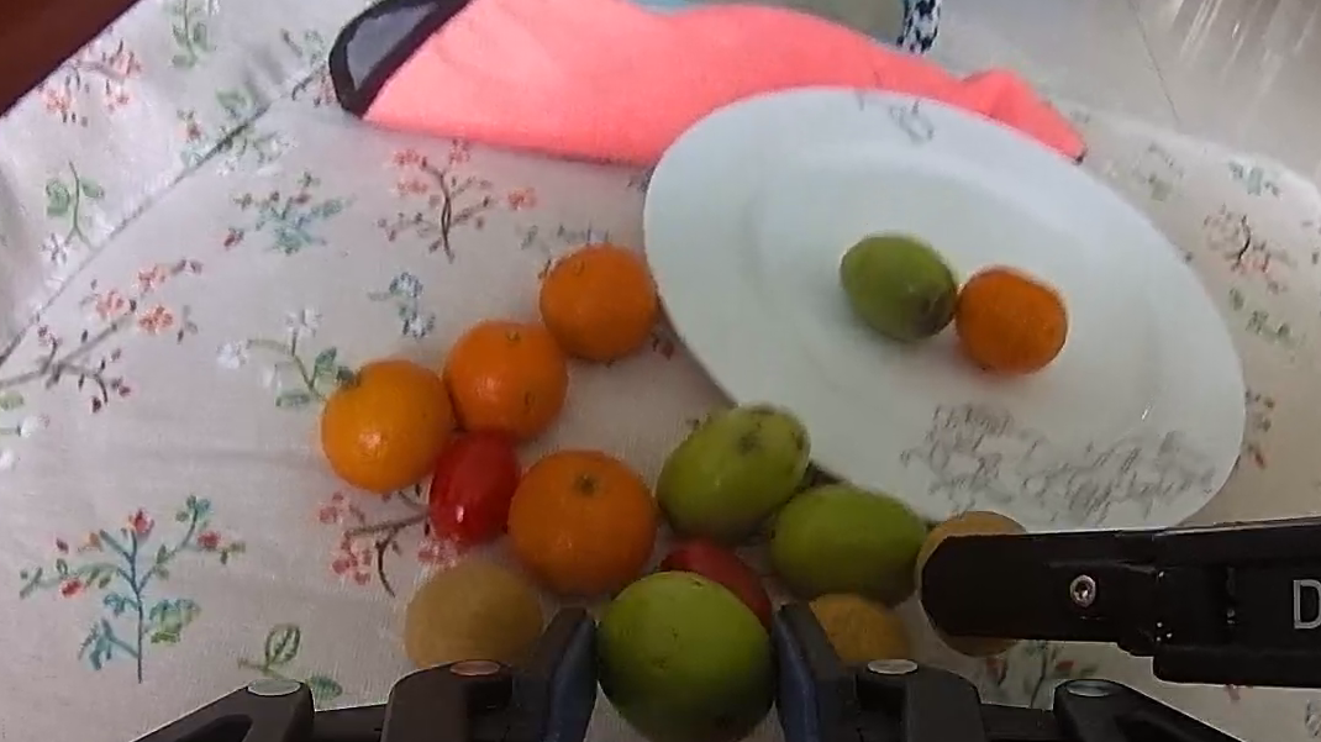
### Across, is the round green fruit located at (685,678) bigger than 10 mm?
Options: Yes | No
Yes

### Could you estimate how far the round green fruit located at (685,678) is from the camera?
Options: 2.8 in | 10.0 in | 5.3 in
5.3 in

